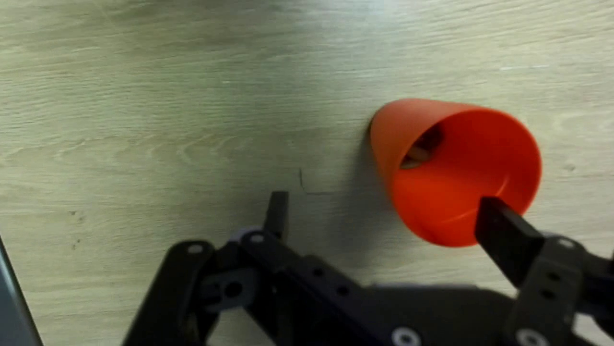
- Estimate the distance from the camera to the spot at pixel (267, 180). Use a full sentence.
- The camera sees the spot at pixel (267, 180) at a depth of 32.6 centimetres.
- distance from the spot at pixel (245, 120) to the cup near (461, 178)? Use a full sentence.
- The spot at pixel (245, 120) and the cup near (461, 178) sit about 18.0 centimetres from each other.
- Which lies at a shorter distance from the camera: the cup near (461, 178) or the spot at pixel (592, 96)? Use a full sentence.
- The nearer to the camera, of the cup near (461, 178) and the spot at pixel (592, 96), is the cup near (461, 178).
